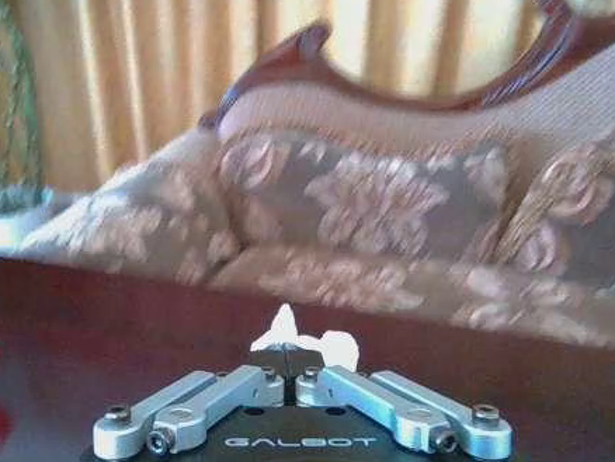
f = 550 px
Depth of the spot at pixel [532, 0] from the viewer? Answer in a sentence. The range from the camera to the spot at pixel [532, 0] is 1.77 meters.
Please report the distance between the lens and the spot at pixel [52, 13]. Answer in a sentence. Measured from the camera, the spot at pixel [52, 13] is 2.14 meters away.
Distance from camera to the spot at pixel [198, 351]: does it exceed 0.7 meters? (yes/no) no
